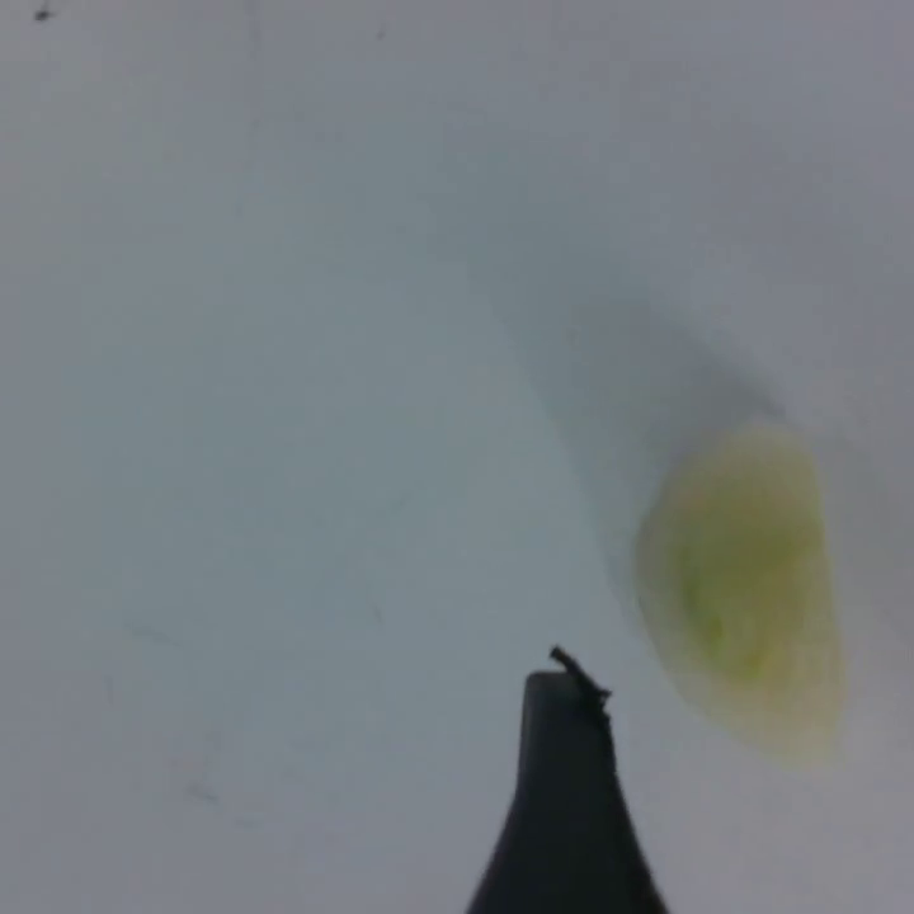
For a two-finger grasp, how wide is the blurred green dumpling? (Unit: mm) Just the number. 38
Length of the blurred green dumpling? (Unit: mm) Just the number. 58
